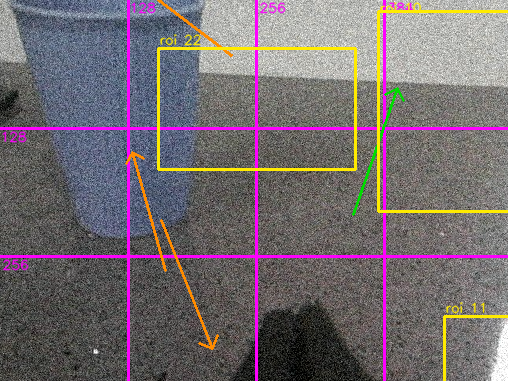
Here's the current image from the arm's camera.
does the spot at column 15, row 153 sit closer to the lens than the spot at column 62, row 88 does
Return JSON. {"answer": false}
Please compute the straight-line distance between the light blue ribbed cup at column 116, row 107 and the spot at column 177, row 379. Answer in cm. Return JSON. {"answer_cm": 11.4}
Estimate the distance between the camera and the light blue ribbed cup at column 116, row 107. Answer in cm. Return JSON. {"answer_cm": 24.9}
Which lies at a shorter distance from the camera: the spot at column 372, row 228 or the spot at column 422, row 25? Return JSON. {"answer": "spot at column 372, row 228"}
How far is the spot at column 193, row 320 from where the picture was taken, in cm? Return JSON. {"answer_cm": 23.4}
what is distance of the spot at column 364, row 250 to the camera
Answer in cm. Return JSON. {"answer_cm": 28.2}
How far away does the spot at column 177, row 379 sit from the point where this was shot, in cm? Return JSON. {"answer_cm": 20.7}
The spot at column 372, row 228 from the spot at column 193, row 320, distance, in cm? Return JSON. {"answer_cm": 11.2}
